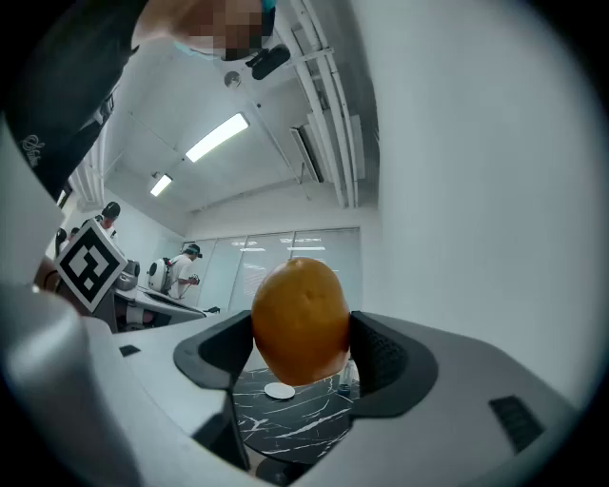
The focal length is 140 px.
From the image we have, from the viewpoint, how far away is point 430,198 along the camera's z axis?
1.423 ft

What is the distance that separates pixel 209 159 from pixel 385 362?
11.197 ft

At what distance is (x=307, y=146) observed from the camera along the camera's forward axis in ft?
5.17

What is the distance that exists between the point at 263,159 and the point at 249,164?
305 mm

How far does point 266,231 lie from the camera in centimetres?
269.3

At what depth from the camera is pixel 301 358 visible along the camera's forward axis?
0.07 m

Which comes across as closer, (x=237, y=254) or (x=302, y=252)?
(x=302, y=252)

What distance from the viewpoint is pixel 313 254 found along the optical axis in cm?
216.6

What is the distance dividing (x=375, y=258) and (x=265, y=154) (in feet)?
7.96

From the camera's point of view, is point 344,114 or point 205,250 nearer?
point 344,114

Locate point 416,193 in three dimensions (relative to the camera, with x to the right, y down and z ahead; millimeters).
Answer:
(539, -234, 568)

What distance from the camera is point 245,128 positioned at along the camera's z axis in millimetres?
1801

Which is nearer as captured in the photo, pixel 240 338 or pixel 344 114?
pixel 240 338

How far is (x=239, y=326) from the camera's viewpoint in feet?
0.23

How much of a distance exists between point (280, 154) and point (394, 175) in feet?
6.50

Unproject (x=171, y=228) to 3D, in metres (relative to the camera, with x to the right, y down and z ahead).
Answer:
(-4.141, -0.423, 3.562)

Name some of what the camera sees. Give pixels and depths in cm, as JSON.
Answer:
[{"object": "orange fruit", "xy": [300, 320], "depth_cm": 6.5}]

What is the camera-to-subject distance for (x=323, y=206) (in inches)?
96.99
